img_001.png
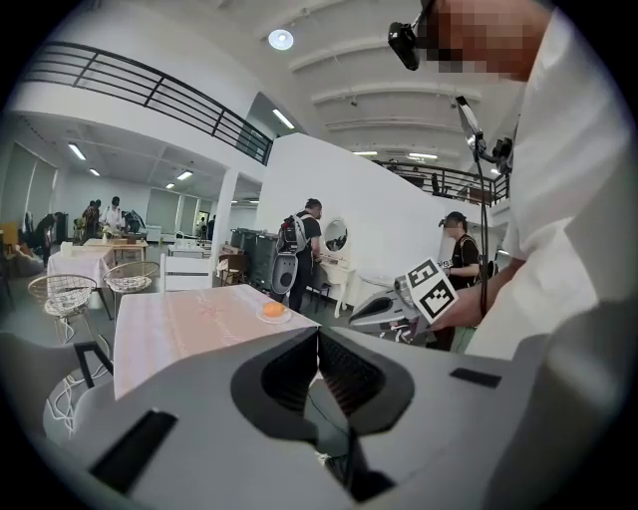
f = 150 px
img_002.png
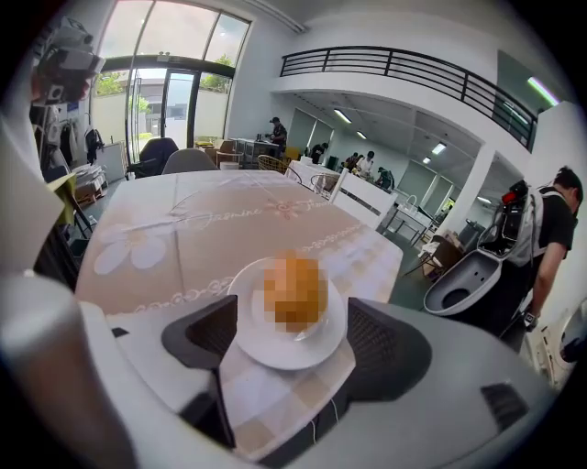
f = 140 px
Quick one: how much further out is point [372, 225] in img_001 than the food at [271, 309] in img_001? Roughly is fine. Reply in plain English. The camera's distance to point [372, 225] in img_001 is greater than its distance to the food at [271, 309] in img_001 by 1.8 m.
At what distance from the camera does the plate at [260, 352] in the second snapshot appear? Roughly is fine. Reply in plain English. The distance from the camera to the plate at [260, 352] in the second snapshot is 0.1 m.
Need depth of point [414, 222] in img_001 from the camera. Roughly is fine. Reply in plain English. From where the picture was taken, point [414, 222] in img_001 is about 2.1 m away.
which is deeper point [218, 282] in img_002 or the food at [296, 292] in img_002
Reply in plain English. Comparing the food at [296, 292] in img_002 and point [218, 282] in img_002, the more distant object is point [218, 282] in img_002.
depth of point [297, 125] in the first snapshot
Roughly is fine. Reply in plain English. From the lens, point [297, 125] in the first snapshot is about 4.3 m away.
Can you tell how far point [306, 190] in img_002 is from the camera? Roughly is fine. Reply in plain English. The distance from the camera to point [306, 190] in img_002 comes out to 0.6 m.
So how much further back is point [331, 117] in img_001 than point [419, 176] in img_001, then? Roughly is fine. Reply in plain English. The difference in camera distance, point [331, 117] in img_001 minus point [419, 176] in img_001, is 1.1 m.
